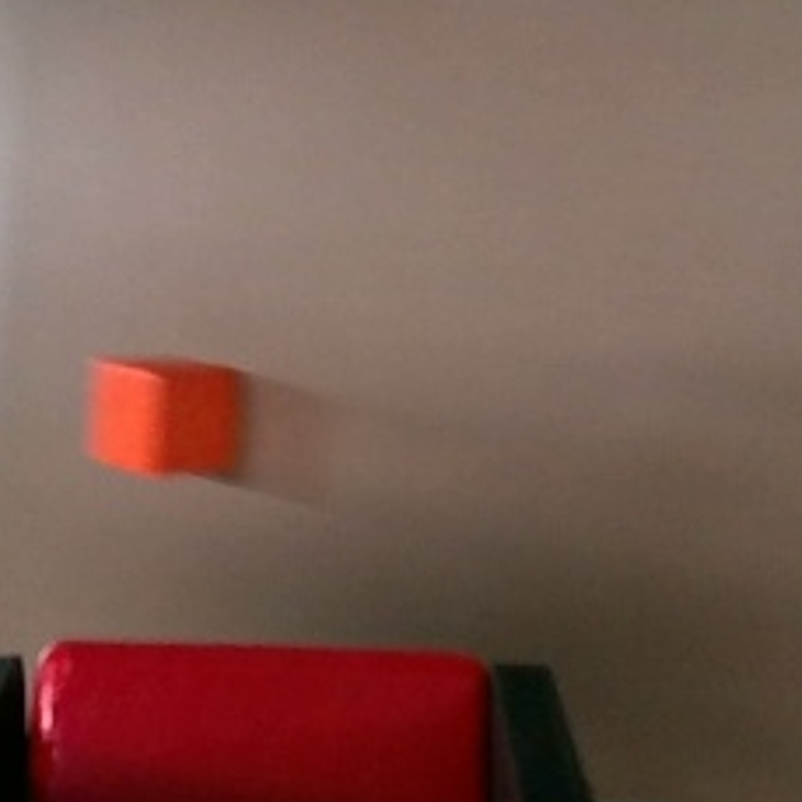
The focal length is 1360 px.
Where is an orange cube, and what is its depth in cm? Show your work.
Location: (162, 415)
Edges: (89, 416), (239, 416)
Size in pixels = 239 − 89 = 150 px
Physical size ≈ 7.3 cm
Distance from the camera = focal length × physical size ÷ size in pixels = 1360 × 7.3 ÷ 150 = 66.2 cm
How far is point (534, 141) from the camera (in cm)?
53.5
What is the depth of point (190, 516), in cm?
67.8
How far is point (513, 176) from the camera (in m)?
0.541
